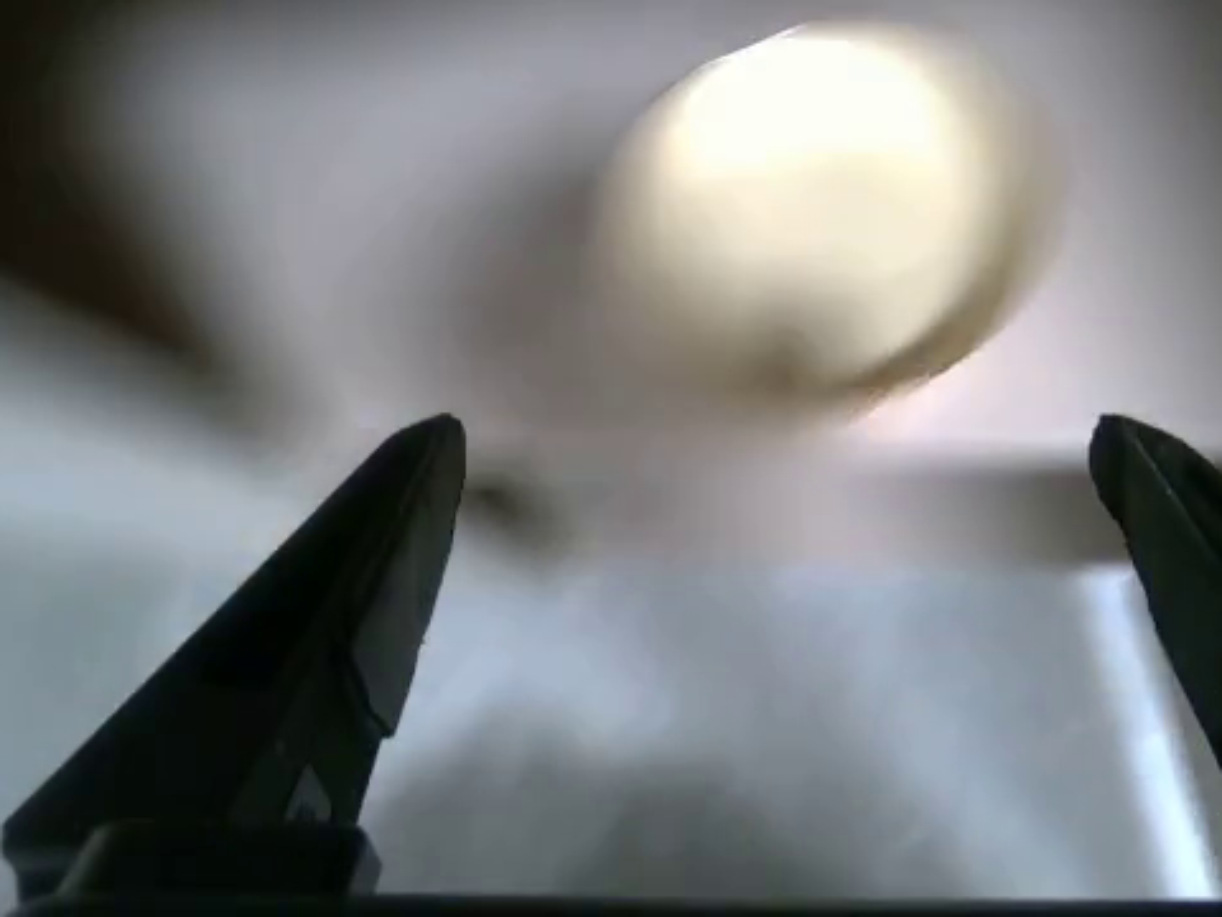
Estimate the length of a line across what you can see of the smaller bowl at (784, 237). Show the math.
Physical size ≈ 15.6 cm
Opposite edges: (640, 310), (1020, 119)
Apparent size = √((1020 − 640)² + (310 − 119)²) = 425 px
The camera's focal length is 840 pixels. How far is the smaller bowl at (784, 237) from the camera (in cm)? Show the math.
Distance = focal length × physical size ÷ apparent size = 840 × 15.6 ÷ 425 = 30.8 cm
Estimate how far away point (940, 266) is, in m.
0.30
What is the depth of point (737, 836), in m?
0.65
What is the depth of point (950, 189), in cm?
30.3
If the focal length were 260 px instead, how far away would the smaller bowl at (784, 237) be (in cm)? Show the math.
Distance = focal length × physical size ÷ apparent size = 260 × 15.6 ÷ 425 = 9.5 cm
